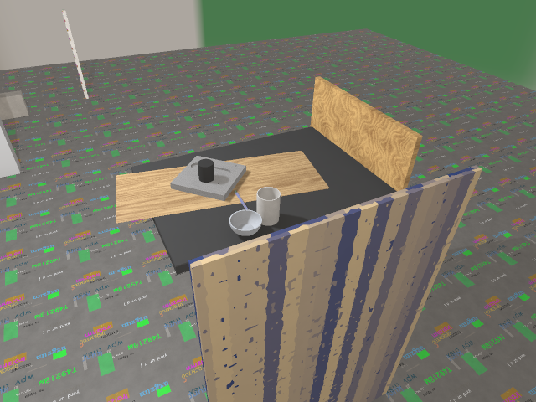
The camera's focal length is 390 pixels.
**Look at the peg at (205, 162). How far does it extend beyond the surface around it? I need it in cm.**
5.7 centimetres

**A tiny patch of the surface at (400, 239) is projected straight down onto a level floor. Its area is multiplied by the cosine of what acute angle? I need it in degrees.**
90 degrees

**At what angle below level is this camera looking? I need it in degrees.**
37 degrees

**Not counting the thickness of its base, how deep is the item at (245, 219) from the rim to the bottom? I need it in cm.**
3.3 centimetres

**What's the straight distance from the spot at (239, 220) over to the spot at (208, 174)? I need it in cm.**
20.2 centimetres

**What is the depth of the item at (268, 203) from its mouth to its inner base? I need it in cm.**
8.1 centimetres

